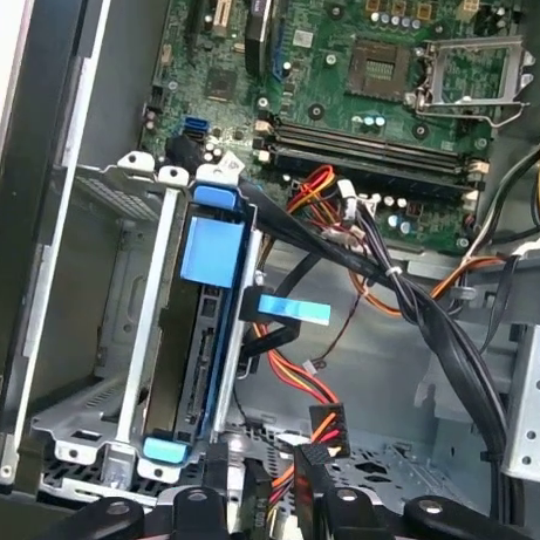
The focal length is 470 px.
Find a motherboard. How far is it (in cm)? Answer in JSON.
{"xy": [274, 88], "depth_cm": 33.3}
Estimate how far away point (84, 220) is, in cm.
26.9
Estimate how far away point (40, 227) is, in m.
0.181
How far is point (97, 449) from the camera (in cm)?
18.9
